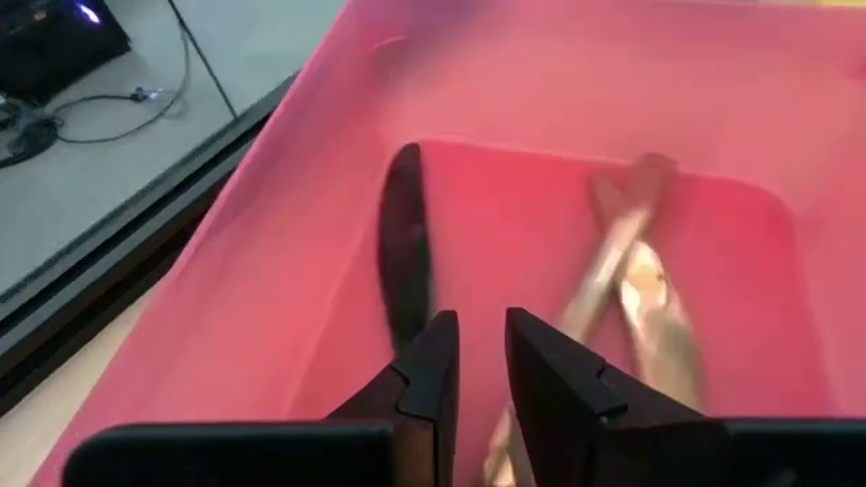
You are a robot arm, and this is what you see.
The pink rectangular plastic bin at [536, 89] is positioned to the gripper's right.
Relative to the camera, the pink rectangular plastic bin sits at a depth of 18.3 centimeters.
